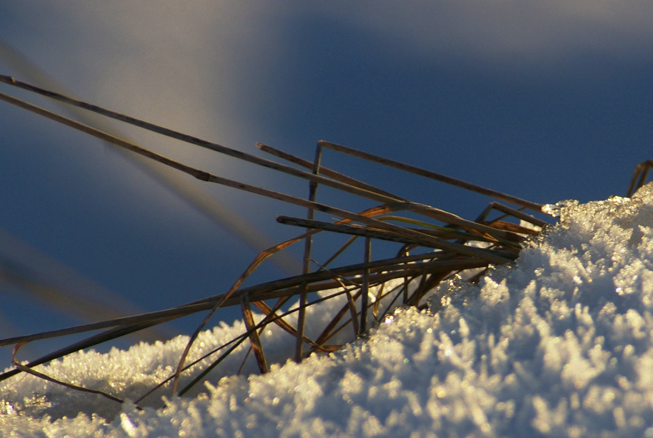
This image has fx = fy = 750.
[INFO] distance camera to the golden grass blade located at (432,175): 28.6 cm
